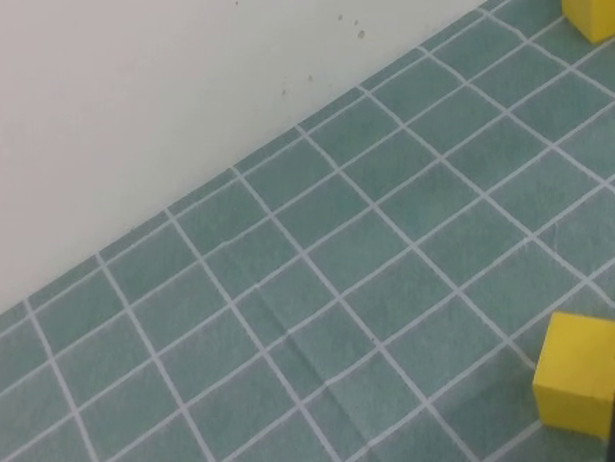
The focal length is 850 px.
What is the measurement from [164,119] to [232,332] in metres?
0.133

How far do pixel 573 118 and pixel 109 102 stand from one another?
257 millimetres

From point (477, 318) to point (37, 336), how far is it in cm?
25.1

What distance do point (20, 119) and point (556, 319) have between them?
0.288m

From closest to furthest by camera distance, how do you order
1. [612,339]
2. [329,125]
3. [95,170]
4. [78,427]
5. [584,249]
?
[612,339] < [584,249] < [78,427] < [95,170] < [329,125]

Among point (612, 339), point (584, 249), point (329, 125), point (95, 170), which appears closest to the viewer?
point (612, 339)

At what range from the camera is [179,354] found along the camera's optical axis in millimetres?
453

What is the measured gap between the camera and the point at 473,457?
362 millimetres

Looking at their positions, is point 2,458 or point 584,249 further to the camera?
point 2,458

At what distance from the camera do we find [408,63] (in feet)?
1.795

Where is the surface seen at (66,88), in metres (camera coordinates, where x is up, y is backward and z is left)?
(0.074, -0.456, 0.126)

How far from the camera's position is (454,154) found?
0.482m

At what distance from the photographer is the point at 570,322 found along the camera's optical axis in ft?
1.137

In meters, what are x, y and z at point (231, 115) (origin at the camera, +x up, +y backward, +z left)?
(0.070, -0.517, 0.046)

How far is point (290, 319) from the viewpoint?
0.444 m

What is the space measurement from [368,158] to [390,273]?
89 millimetres

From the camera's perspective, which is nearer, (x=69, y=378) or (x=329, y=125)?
(x=69, y=378)

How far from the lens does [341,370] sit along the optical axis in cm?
41.2

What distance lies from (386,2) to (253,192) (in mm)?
145

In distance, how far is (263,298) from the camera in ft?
1.504

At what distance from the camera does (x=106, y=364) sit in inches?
18.30

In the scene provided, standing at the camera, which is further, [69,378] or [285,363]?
[69,378]

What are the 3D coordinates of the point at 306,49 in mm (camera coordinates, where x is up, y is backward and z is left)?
(111, -518, 0)
